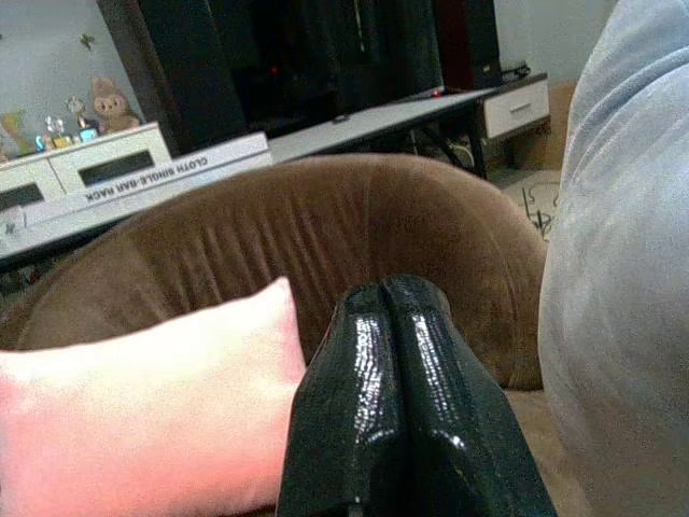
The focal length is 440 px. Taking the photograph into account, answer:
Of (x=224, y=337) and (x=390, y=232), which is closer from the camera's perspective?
(x=224, y=337)

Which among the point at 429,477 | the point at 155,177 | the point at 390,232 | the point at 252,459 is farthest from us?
the point at 155,177

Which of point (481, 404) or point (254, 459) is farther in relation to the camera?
point (254, 459)

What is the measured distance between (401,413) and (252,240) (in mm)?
767

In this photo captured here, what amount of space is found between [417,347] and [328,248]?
0.725 m

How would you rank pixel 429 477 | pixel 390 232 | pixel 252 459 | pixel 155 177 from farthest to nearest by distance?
pixel 155 177 > pixel 390 232 > pixel 252 459 > pixel 429 477

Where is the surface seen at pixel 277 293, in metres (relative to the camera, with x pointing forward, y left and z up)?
(0.621, 0.097, -0.053)

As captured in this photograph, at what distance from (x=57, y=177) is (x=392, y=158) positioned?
1125 millimetres

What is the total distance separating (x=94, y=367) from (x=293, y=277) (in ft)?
1.147

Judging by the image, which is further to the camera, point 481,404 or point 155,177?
point 155,177

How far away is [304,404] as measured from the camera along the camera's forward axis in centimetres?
6.8

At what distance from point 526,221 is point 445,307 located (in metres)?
0.599

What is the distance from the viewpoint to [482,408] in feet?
0.204

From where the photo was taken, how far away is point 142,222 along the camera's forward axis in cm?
81.0

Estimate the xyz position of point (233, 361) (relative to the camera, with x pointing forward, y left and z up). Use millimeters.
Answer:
(549, 141, -132)

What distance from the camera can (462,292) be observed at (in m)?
0.634

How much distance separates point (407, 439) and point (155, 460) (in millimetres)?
531

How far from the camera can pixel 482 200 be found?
65.7 cm

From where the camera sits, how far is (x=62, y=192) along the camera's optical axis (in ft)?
4.513

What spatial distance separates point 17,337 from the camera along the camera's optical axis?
0.633 metres

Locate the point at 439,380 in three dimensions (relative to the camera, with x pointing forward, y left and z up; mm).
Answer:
(64, -14, -18)

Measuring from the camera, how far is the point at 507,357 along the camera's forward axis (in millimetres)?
618

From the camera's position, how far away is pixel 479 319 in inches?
24.40
